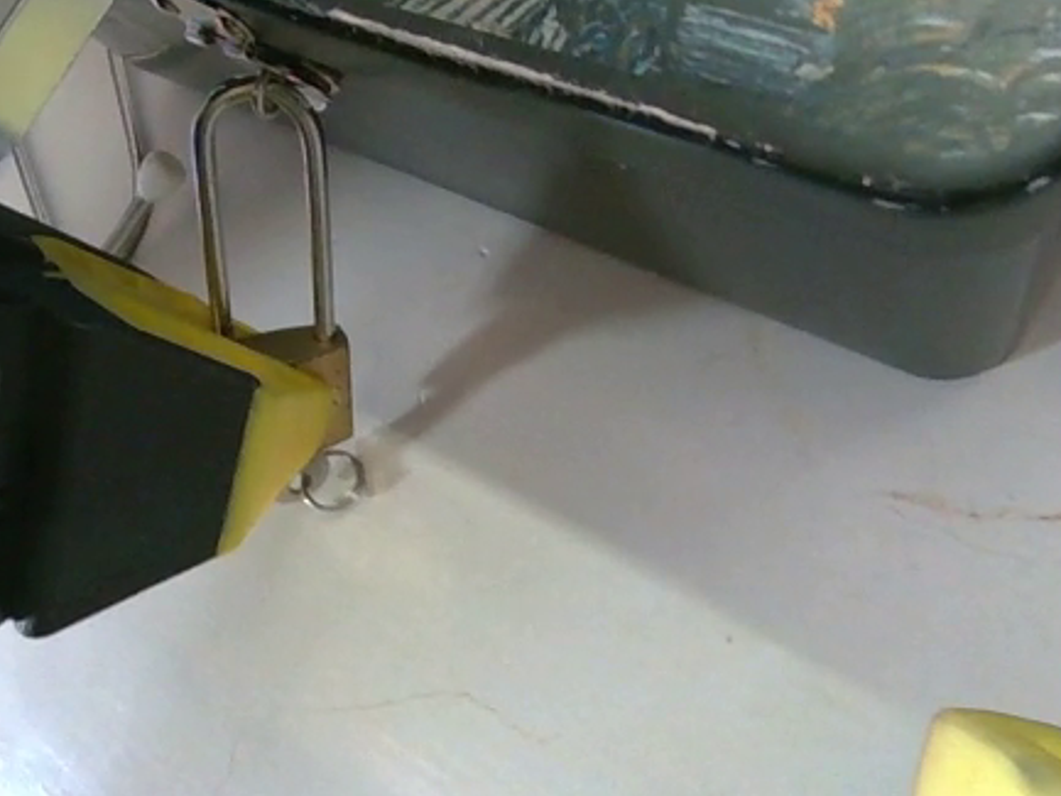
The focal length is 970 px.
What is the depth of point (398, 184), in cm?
23.4
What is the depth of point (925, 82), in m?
0.093
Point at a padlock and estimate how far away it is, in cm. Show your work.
Position in the image: (314, 346)
Edges: (207, 272), (331, 257)
Size in pixels = √((331 − 207)² + (272 − 257)²) = 125 px
Physical size ≈ 2.4 cm
Depth = focal length × physical size / size in pixels = 970 × 2.4 / 125 = 18.6 cm
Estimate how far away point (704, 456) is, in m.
0.180
